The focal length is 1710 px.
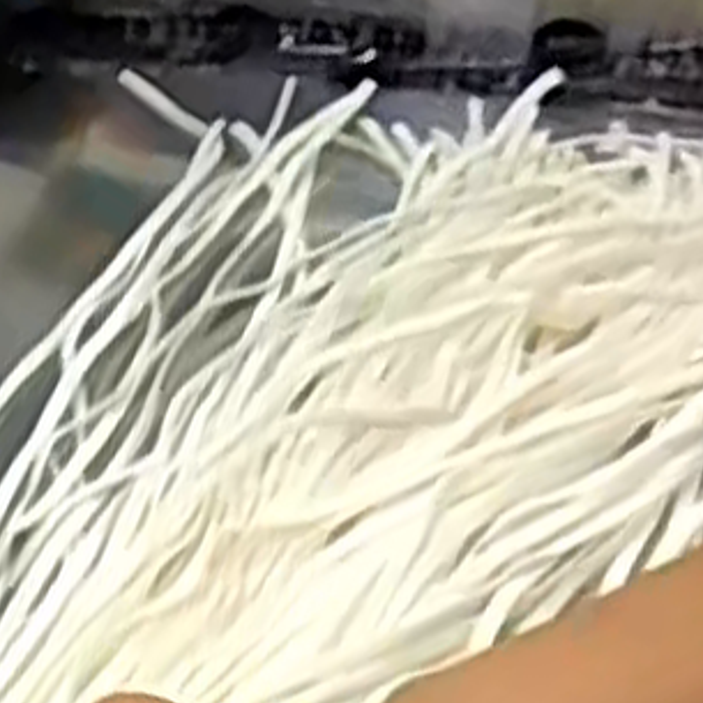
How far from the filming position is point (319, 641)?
1.641 feet

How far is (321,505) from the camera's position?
53.9 centimetres

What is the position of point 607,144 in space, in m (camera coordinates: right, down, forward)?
(0.105, -0.086, 0.707)

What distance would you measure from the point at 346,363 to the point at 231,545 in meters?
0.08

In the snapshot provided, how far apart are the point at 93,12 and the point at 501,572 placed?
16.80 inches

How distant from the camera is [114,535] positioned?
55.5cm

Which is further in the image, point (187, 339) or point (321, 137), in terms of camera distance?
point (321, 137)

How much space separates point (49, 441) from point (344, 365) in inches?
4.22

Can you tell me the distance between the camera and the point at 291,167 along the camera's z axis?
0.73 metres

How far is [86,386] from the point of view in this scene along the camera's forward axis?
61.3 cm

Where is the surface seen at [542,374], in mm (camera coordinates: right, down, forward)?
(64, 8, 581)

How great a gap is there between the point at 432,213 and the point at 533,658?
0.31m

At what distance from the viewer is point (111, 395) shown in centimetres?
61.2

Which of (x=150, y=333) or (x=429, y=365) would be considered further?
(x=150, y=333)

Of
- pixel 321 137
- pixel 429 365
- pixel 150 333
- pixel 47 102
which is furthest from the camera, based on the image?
pixel 47 102

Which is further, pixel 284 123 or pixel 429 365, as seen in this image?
pixel 284 123

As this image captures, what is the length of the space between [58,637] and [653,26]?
1.427ft

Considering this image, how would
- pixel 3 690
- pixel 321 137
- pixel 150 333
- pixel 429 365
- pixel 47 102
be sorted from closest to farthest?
pixel 3 690
pixel 429 365
pixel 150 333
pixel 321 137
pixel 47 102

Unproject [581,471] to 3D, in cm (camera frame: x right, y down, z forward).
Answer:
(7.3, 3.8, 54.7)

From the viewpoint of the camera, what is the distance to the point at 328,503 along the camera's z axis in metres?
0.54

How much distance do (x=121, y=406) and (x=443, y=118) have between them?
0.23 meters

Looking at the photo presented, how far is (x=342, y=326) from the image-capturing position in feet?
2.07

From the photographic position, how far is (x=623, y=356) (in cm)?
58.1
